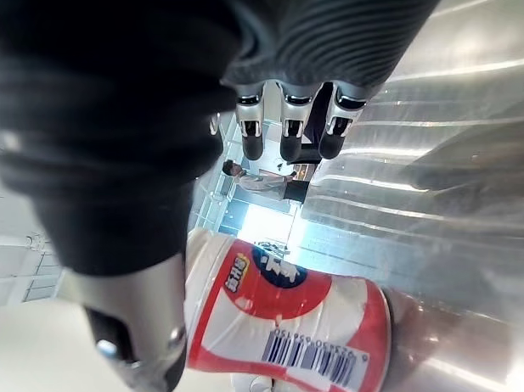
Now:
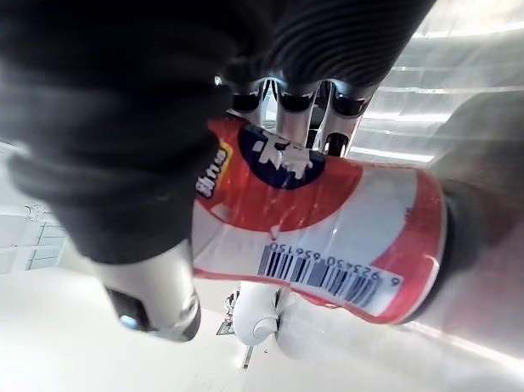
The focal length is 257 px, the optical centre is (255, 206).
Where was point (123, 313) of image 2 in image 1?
on the gripper
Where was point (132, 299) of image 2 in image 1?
on the gripper
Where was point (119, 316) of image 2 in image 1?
on the gripper
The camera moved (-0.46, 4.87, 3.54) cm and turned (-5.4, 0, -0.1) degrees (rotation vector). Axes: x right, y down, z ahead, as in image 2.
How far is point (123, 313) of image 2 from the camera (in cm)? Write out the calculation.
Match in image 1: it moves with the camera, so can't triangulate
Depth ≈ 7.1 cm
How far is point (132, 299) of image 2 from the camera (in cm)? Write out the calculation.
Match in image 1: it moves with the camera, so can't triangulate
Depth ≈ 6.8 cm
